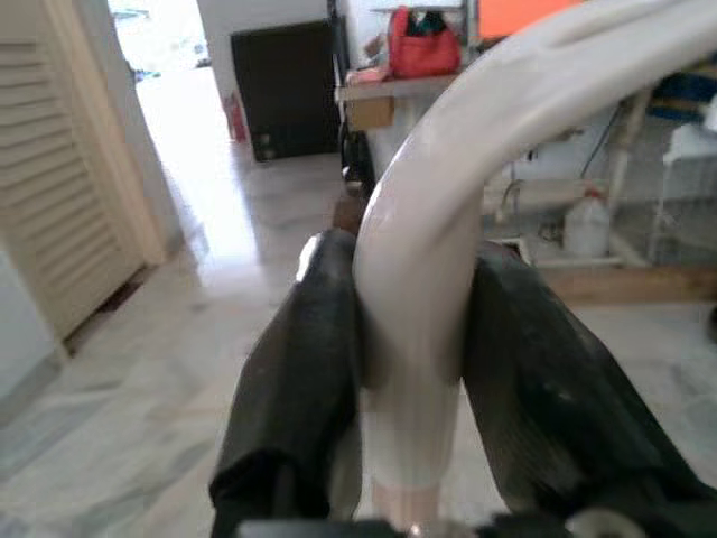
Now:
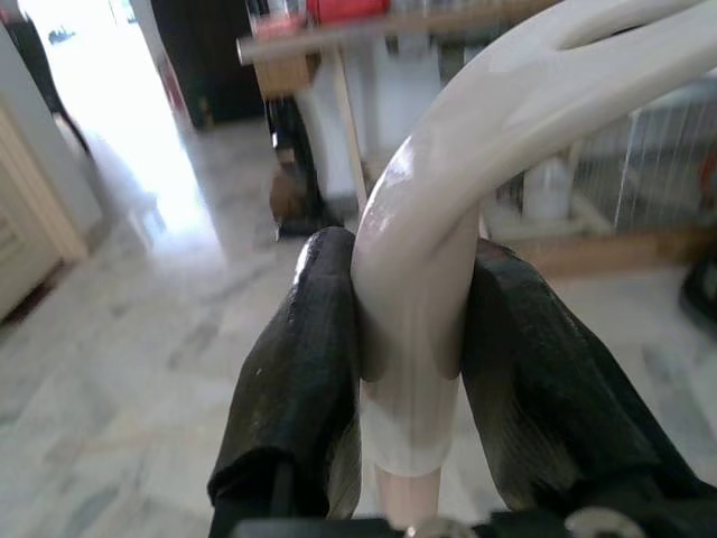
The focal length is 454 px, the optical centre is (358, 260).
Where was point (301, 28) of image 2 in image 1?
[384, 81]
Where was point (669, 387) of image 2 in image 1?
[695, 397]
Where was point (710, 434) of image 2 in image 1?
out of view
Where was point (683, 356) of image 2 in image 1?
[710, 374]
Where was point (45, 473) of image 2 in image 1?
[147, 429]
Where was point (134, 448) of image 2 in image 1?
[221, 416]
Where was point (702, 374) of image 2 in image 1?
out of view
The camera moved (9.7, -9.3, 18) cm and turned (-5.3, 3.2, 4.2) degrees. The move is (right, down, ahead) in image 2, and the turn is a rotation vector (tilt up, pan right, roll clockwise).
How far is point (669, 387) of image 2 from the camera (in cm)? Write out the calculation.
Match in image 1: (695, 397)
Lens distortion: small
Corrected for the turn = (695, 397) rotated by (5.3, -3.2, -4.2) degrees = (658, 326)
Disparity in y = 326 - 387 = -61 px
Pixels from centre = 326 - 260 = 66 px
Depth = (focal length * move down - pixels from centre * move ahead) / disparity = (454 * (-9.3) - 66 * 18) / (-61) = (-4222.2 - 1188) / (-61) = -5410.2 / (-61) = 88.7 cm
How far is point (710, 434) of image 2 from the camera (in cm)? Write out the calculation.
Match in image 1: out of view, so can't triangulate
Depth by eye: about 81.9 cm
